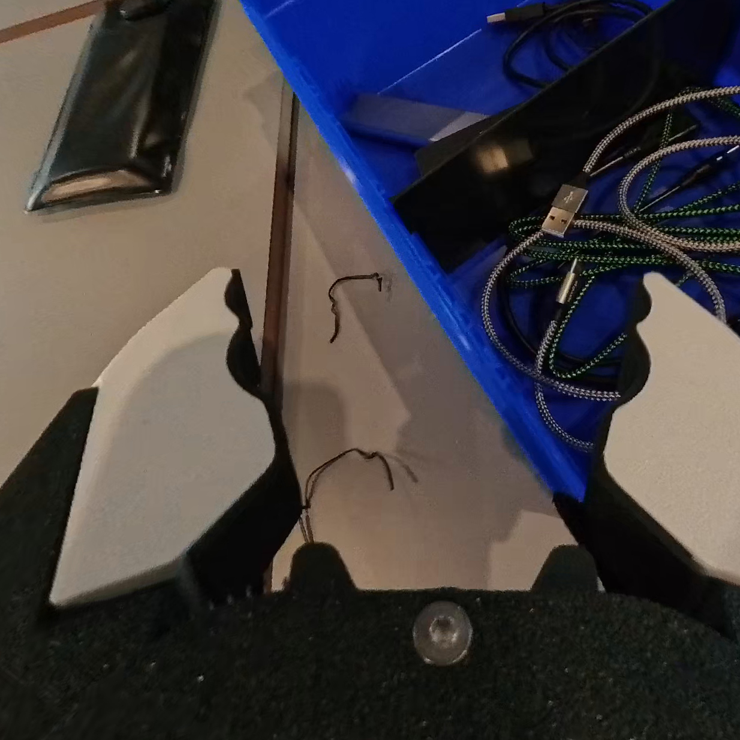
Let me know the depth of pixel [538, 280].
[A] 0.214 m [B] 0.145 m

A

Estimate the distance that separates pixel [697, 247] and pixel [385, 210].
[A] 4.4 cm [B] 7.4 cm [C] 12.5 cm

C

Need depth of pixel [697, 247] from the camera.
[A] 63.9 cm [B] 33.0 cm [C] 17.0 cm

C

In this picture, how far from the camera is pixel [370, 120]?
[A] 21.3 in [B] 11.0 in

B

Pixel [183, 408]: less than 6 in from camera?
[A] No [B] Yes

B

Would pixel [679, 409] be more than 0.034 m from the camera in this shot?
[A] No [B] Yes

B

